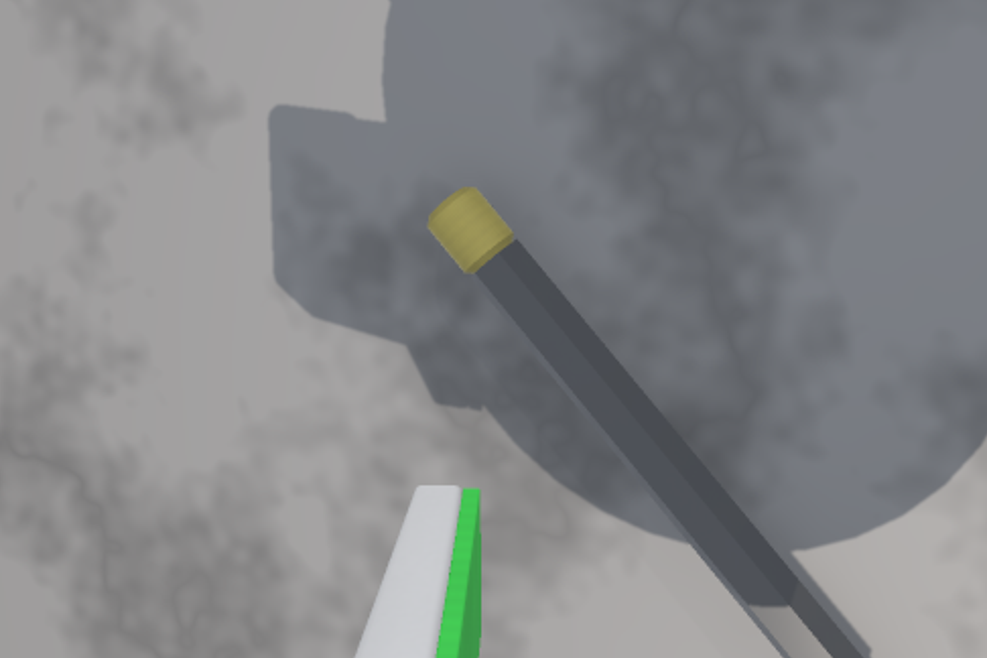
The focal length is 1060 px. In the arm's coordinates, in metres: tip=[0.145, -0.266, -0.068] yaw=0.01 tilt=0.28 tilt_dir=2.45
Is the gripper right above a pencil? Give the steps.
Pencil: pixel (659, 457)
Where the gripper would land: (786, 479)
Offset right in the picture ≈ -0.016 m
Offset up in the picture ≈ 0.004 m
Picture right, in the arm's axes = (cos(yaw), sin(yaw)) = (cos(0.01), sin(0.01)) = (1.000, 0.010)
Picture up, in the arm's axes = (-sin(yaw), cos(yaw)) = (-0.010, 1.000)
Move = offset right · picture right + offset up · picture up = -0.016 · (1.000, 0.010) + 0.004 · (-0.010, 1.000) = (-0.016, 0.004) m
Target = tip + move = (0.145, -0.266) + (-0.016, 0.004) = (0.129, -0.262) m
Length of the move = √((-0.016)² + 0.004²) = 0.016 m
Lined up (within 0.02 m)? 0.016 < 0.02, so yes
